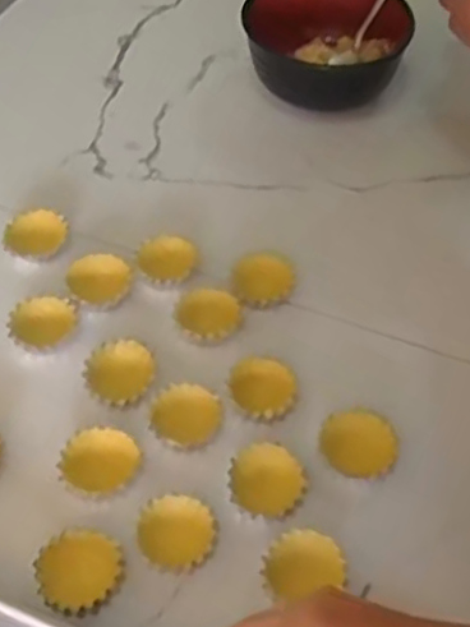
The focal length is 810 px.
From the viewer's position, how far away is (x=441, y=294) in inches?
22.53

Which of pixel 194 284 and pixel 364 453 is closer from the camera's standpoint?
pixel 364 453

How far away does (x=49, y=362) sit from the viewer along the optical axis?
0.55 meters

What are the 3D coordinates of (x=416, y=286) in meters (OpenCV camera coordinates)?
(0.130, -0.020, 0.575)

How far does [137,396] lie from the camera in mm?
517

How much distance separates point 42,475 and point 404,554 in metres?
0.22

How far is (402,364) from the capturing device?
53.9 cm

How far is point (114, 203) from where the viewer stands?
63.2cm

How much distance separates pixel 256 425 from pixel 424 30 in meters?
0.39

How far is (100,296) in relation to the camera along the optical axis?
56.1 centimetres

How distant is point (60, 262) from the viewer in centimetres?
59.8

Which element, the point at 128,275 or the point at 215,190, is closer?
the point at 128,275

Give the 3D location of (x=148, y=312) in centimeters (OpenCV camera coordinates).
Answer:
(-6.0, -0.2, 56.9)

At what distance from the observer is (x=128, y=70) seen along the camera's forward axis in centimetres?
73.2

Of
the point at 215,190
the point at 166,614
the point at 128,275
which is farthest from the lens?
the point at 215,190

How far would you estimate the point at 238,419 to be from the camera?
51.2 cm

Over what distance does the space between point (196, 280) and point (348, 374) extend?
0.13 meters

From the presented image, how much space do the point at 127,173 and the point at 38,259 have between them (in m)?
0.11

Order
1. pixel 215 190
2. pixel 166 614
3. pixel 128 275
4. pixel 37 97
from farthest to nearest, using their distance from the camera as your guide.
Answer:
1. pixel 37 97
2. pixel 215 190
3. pixel 128 275
4. pixel 166 614

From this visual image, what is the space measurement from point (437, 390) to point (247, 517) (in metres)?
0.15

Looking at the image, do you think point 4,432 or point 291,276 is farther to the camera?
point 291,276

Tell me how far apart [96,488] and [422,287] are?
0.858ft

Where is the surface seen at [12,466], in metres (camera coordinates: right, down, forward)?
(-0.135, 0.092, 0.504)
